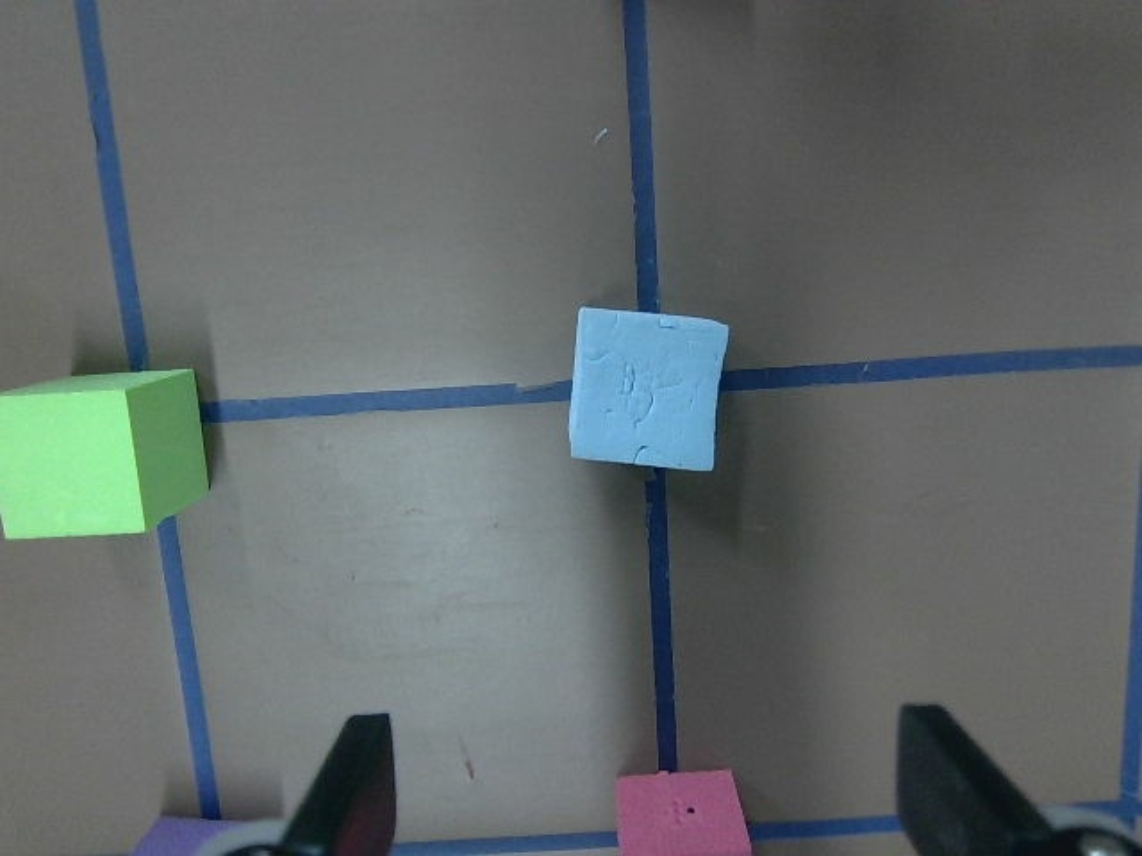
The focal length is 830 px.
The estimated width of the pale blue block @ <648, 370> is 5.7 centimeters.
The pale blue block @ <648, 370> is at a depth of 33.1 centimeters.
